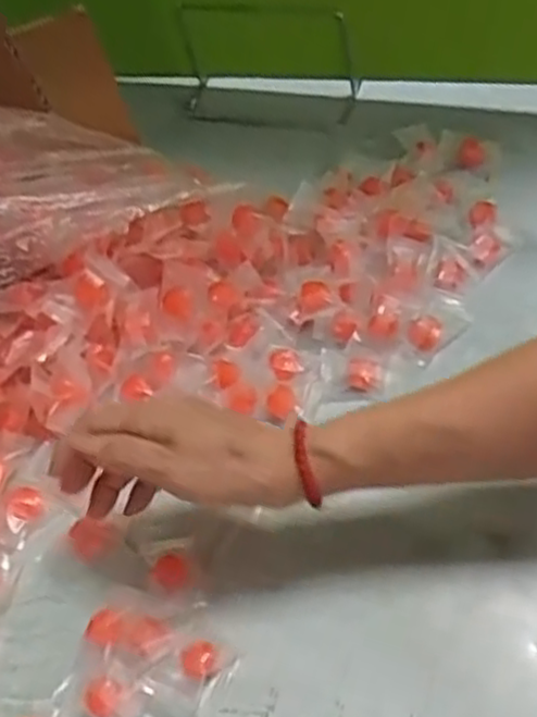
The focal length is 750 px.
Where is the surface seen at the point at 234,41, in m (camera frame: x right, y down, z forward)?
(-0.026, -0.279, 0.728)

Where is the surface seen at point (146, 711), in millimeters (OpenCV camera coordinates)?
(-67, 194, 403)

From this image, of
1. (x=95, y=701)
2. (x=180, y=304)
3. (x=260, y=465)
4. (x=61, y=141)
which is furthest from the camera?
(x=61, y=141)

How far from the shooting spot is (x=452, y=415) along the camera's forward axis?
350 millimetres

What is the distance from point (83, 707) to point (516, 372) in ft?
0.97

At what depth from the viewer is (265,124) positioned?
746 millimetres

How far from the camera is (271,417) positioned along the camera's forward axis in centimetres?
50.1

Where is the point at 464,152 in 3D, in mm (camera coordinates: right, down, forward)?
(166, -170, 640)

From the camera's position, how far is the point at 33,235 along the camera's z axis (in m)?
0.52

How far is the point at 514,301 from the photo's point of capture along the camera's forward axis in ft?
1.75

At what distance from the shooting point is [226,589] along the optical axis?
436mm

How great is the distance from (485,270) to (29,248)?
31.0 cm

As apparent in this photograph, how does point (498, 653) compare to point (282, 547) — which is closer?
point (498, 653)

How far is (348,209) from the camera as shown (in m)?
0.58

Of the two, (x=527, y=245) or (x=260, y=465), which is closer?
(x=260, y=465)

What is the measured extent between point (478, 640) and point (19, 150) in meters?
0.47

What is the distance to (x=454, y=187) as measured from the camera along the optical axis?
0.61m

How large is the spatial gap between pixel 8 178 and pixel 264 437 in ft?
0.95

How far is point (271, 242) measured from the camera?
56.2 centimetres

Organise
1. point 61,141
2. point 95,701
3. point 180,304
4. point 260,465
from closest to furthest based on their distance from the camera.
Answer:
1. point 260,465
2. point 95,701
3. point 180,304
4. point 61,141

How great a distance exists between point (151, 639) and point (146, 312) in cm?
22.7

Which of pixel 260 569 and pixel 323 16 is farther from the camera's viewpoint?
pixel 323 16

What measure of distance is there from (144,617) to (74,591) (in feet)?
0.18
